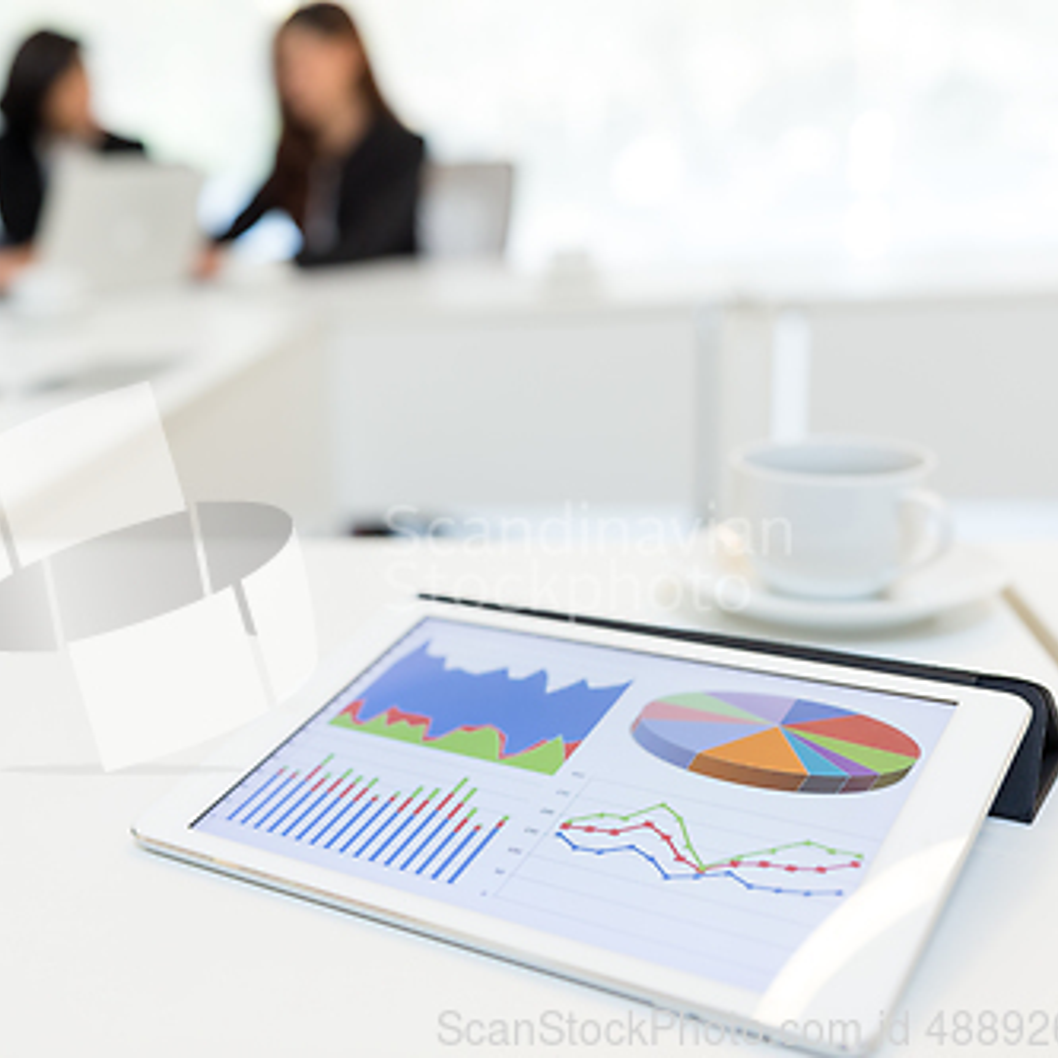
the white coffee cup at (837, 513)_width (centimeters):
9
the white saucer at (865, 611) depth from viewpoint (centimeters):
78
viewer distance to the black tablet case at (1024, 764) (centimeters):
62
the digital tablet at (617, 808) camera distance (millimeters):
626
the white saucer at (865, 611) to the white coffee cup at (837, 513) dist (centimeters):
4
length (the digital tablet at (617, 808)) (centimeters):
27
